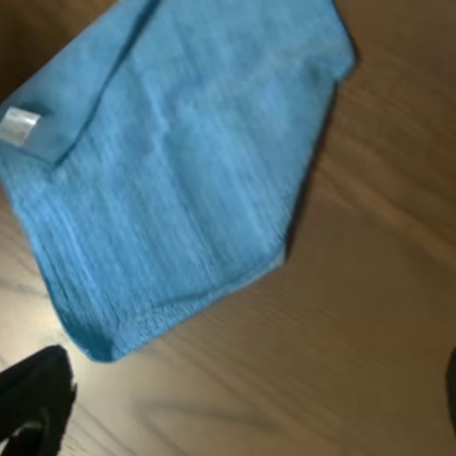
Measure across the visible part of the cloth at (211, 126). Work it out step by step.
Actual size ≈ 29.8 cm
Opposite edges: (27, 233), (350, 47)
Size in the image = √((350 − 27)² + (233 − 47)²) = 373 px
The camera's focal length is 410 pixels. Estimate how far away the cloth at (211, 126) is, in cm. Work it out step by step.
Distance from the camera = focal length × actual size / size in the image = 410 × 29.8 / 373 = 32.8 cm
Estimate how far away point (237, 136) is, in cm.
31.7
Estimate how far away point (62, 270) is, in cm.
33.1
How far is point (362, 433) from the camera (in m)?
0.329
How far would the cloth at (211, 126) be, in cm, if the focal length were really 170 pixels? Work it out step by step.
Distance from the camera = focal length × actual size / size in the image = 170 × 29.8 / 373 = 13.6 cm
